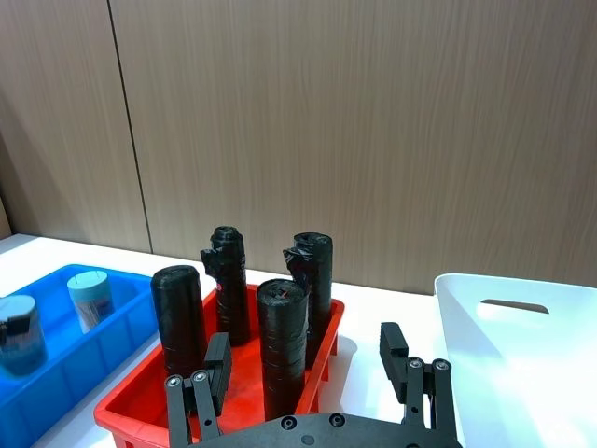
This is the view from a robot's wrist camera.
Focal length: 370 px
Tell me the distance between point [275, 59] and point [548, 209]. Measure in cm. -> 45.1 cm
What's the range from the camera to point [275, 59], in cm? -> 55.5 cm
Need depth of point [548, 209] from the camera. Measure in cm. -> 51.3 cm
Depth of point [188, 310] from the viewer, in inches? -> 13.8 in
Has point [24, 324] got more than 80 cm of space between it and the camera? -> no
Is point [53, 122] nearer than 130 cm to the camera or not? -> yes
